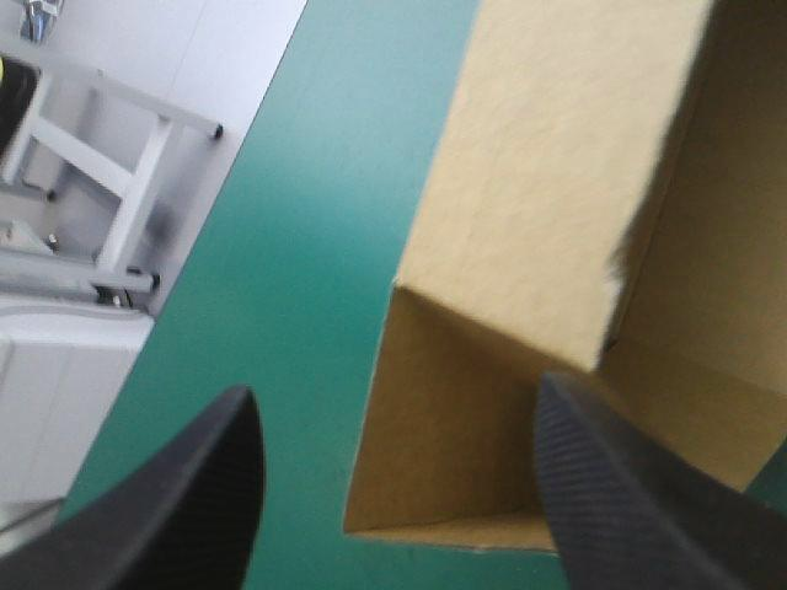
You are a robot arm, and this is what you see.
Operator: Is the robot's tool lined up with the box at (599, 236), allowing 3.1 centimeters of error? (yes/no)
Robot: no
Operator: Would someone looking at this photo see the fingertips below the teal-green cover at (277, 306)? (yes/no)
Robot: yes
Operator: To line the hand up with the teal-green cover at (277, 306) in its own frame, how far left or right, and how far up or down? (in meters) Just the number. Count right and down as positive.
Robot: -0.095, 0.149
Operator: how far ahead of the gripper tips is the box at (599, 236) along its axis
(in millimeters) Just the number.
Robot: 112
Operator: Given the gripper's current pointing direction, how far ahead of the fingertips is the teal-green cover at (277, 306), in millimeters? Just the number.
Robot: 380
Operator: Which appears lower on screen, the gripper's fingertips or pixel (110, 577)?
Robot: pixel (110, 577)
